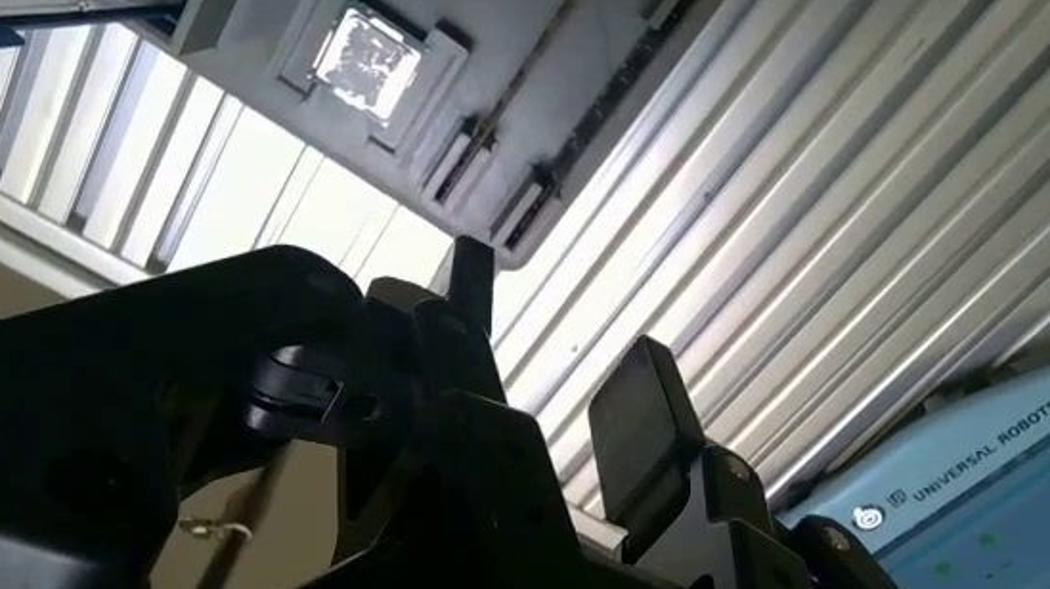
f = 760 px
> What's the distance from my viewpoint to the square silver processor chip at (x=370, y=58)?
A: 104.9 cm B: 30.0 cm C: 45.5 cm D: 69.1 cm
B
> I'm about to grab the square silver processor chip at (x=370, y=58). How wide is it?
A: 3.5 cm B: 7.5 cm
A
